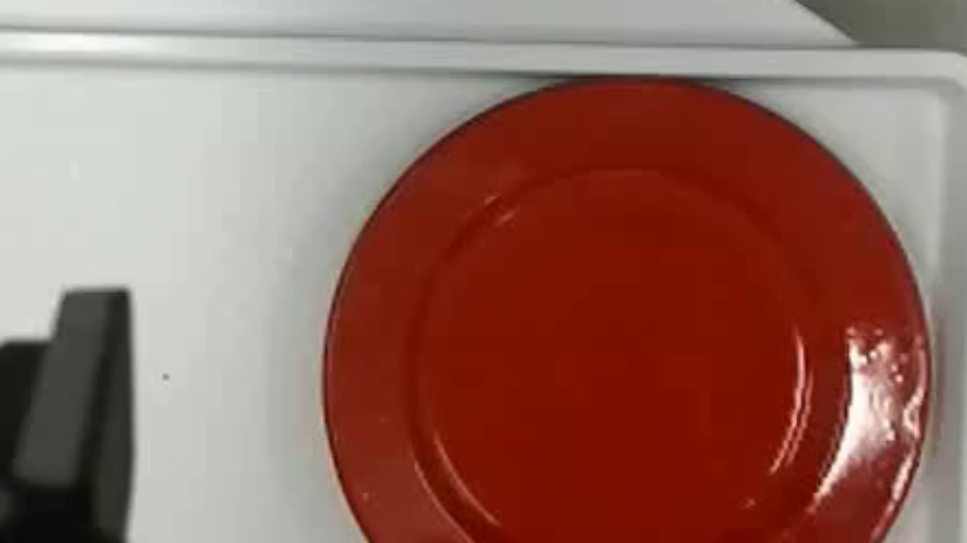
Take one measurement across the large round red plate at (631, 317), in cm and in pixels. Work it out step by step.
Physical size ≈ 25.8 cm
Edges: (326, 380), (926, 380)
Size in pixels = 926 - 326 = 600 px
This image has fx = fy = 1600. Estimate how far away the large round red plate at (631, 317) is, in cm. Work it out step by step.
Depth = focal length × physical size / size in pixels = 1600 × 25.8 / 600 = 68.8 cm
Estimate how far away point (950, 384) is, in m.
0.69
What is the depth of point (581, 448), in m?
0.70
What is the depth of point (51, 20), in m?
0.69
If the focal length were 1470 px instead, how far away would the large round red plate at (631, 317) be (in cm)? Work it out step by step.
Depth = focal length × physical size / size in pixels = 1470 × 25.8 / 600 = 63.2 cm
